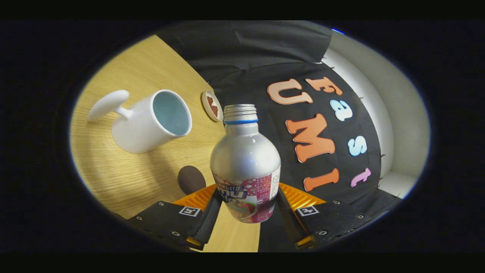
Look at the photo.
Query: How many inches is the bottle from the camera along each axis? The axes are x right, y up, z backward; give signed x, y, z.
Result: [0.0, -0.5, -3.7]
